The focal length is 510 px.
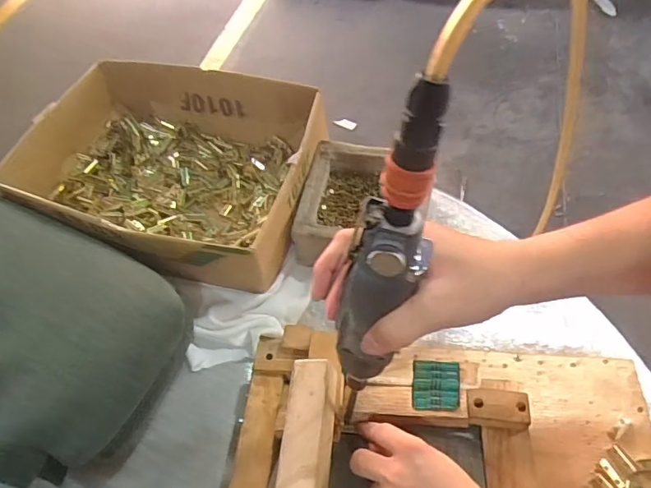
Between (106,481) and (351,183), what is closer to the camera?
(106,481)

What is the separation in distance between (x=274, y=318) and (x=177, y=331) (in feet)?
0.43

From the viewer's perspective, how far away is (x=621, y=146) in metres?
1.86

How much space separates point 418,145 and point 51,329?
1.458 ft

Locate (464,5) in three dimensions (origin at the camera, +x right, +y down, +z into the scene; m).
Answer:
(0.064, -0.110, 0.233)

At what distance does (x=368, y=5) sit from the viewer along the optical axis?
2522mm

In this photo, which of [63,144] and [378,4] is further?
[378,4]

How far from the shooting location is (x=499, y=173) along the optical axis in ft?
5.79

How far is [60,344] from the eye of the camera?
513 millimetres

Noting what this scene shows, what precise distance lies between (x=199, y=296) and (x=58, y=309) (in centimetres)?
16.9

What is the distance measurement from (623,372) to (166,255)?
0.54m

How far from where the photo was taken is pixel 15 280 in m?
0.57

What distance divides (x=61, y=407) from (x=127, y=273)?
0.15 meters

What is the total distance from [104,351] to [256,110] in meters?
0.42

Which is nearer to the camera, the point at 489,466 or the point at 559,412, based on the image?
the point at 489,466

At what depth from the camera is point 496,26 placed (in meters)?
2.34

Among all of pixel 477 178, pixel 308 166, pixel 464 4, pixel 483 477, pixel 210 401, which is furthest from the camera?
pixel 477 178

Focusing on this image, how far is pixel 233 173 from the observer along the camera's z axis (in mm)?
764

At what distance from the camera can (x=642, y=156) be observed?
1.80 metres

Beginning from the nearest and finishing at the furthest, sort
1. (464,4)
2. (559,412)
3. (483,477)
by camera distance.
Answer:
(464,4) → (483,477) → (559,412)

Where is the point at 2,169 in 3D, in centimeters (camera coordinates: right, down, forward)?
(-46.0, -10.6, 72.1)

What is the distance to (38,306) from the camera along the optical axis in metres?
0.54

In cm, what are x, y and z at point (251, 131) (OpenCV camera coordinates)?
(-11.8, -17.9, 80.5)
